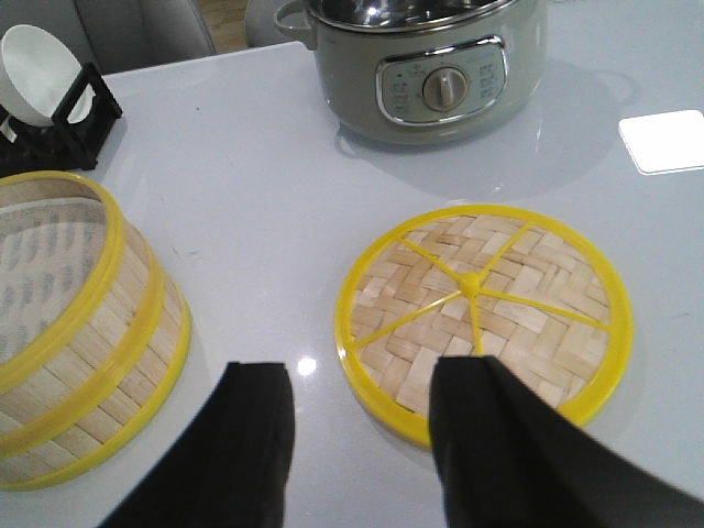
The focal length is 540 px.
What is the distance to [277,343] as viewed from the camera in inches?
17.89

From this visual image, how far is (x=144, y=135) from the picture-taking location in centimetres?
70.3

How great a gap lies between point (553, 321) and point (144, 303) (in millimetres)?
300

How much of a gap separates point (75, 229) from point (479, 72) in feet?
1.235

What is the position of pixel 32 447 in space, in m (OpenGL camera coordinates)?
(-0.215, -0.133, -0.371)

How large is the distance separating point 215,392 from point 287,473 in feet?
0.072

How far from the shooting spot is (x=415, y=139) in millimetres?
547

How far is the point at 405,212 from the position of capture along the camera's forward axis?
525mm

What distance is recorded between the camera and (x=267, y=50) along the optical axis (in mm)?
790

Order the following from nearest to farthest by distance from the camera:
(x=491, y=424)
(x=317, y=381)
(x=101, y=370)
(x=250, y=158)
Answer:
(x=491, y=424)
(x=101, y=370)
(x=317, y=381)
(x=250, y=158)

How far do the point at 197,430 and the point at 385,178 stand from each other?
1.618 ft

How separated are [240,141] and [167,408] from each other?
0.341 m

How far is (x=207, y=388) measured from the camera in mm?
438

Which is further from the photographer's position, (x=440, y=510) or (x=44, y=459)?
(x=44, y=459)

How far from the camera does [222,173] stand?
2.035 feet

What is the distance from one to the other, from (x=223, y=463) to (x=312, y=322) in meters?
0.387

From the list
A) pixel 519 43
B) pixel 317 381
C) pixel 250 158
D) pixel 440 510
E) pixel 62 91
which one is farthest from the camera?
pixel 62 91

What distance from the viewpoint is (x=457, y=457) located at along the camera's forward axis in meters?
0.084

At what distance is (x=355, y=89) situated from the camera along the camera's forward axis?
53.2 cm

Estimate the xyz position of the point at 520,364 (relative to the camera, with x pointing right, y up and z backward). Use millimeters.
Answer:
(116, -77, -368)

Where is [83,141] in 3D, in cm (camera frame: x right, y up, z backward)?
(-32.2, 13.3, -66.2)

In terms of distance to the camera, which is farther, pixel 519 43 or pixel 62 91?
pixel 62 91

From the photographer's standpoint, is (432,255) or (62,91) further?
(62,91)
